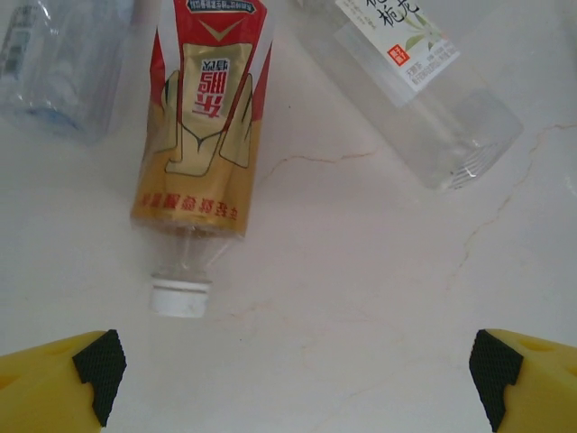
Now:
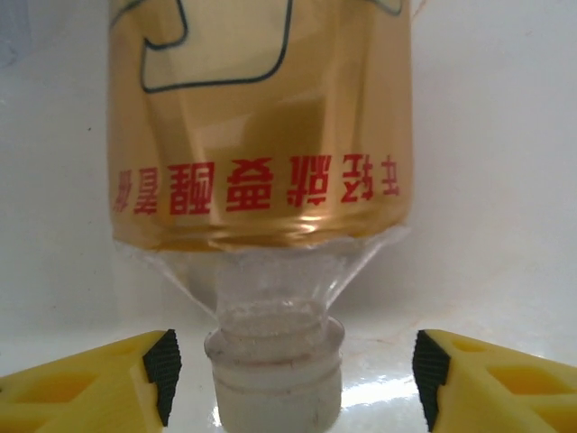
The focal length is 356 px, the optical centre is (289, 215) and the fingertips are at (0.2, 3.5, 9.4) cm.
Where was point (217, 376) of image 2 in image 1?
[153, 284]
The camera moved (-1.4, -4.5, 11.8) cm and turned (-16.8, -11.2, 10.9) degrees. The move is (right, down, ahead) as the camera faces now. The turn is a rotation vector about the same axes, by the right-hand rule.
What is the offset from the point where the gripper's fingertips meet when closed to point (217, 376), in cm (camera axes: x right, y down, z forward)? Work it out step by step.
In image 1: (153, 284)
Lens distortion: small
With the camera's turn undone = (153, 284) rotated by (16.8, 11.2, -10.9) degrees = (235, 195)
Disparity in y = 195 - 376 = -181 px
Pixels from centre = 195 - 215 = -20 px
Depth = (focal length * move down - pixels from centre * move ahead) / disparity = (356 * (-4.5) - (-20) * 11.8) / (-181) = (-1602 - (-236)) / (-181) = -1366 / (-181) = 7.5 cm
Right of the camera = (x - centre x) * depth / focal length = (217 - 289) * 7.5 / 356 = -1.5 cm
Down from the camera = (y - centre y) * depth / focal length = (376 - 215) * 7.5 / 356 = 3.4 cm
From the fingertips = (right, down, depth) - fingertips = (-1.5, 3.4, 7.5) - (0.2, 3.5, 9.4) = (-1.7, -0.1, -1.9) cm
If I closed now, would that point be between the fingertips? yes
